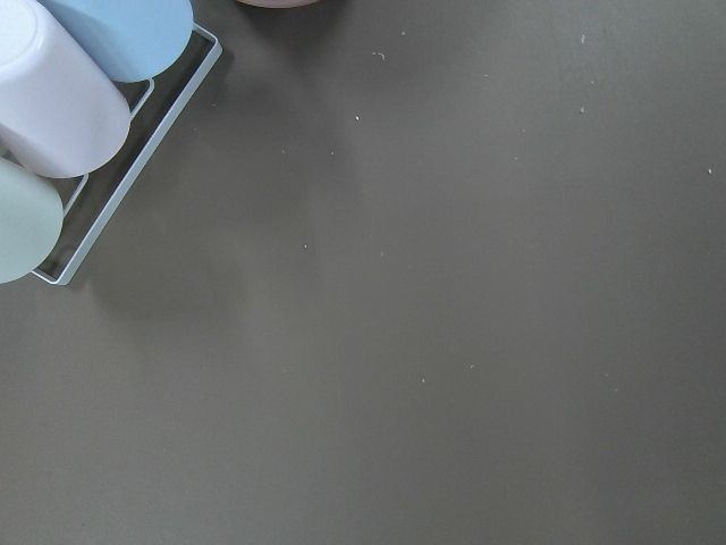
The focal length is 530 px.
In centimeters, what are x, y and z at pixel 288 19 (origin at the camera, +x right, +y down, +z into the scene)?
(-6.1, -20.8, 42.9)

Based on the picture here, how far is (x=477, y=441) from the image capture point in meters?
0.405

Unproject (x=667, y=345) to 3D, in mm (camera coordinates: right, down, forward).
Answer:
(238, 55, 413)

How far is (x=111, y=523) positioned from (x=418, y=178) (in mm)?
353

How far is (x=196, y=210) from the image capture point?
416 mm

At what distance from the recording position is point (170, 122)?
41.7cm

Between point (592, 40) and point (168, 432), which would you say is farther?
point (592, 40)

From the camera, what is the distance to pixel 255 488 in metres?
0.400

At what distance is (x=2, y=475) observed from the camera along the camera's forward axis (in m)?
0.398

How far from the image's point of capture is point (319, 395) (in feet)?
1.333

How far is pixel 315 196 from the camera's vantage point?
0.418 metres

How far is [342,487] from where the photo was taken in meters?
0.401

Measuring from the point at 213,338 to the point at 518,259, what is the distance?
24.6 cm

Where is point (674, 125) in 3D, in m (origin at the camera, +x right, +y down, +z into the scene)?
(0.252, -0.122, 0.427)

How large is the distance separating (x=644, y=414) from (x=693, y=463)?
5.3cm

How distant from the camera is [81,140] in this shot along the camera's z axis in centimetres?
31.1

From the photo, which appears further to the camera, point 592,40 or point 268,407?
point 592,40

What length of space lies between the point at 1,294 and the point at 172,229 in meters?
0.141

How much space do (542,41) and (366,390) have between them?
0.315 m

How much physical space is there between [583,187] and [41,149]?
38.0cm
